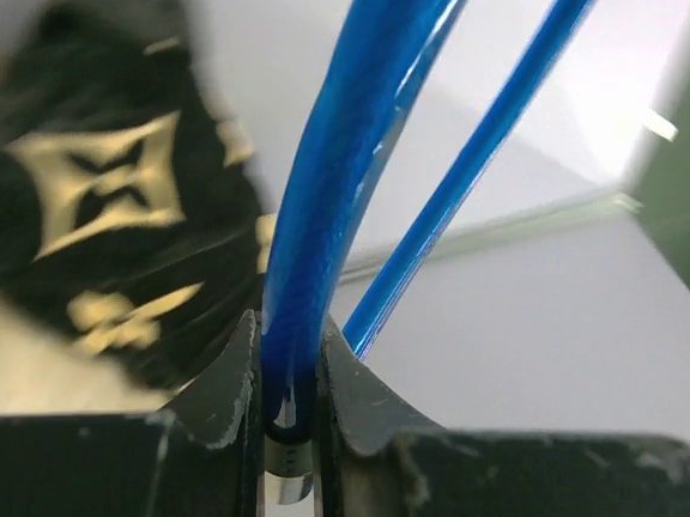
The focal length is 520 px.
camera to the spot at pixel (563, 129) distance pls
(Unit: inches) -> 36.8 in.
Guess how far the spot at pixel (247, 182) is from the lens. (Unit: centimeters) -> 60.3 cm.
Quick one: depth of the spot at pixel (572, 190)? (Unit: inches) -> 43.2 in.
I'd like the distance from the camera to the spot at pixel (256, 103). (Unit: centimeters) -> 72.7 cm.
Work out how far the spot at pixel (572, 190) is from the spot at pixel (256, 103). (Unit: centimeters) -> 69.5 cm.
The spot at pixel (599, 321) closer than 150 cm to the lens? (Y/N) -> Y.
